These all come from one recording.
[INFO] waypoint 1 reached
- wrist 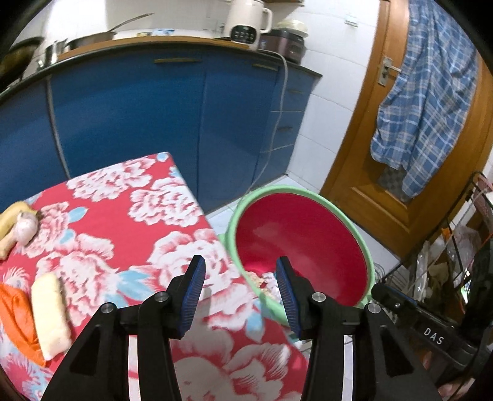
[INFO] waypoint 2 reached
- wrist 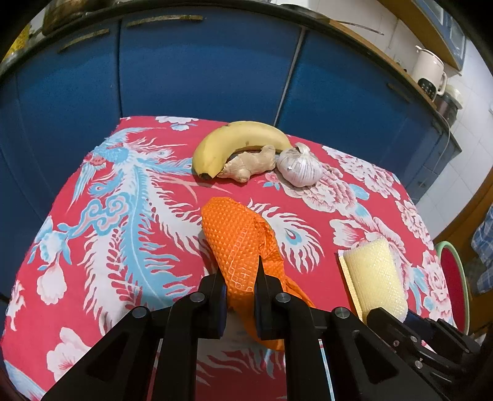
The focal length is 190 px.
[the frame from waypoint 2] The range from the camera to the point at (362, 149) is 528 mm.
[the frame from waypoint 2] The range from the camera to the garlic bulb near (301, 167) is 194 mm.
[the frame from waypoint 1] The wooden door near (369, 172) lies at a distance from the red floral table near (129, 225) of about 1157 mm.
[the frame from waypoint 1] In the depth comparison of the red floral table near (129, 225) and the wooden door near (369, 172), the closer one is the red floral table.
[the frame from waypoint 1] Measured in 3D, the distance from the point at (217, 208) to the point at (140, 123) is 626 mm.
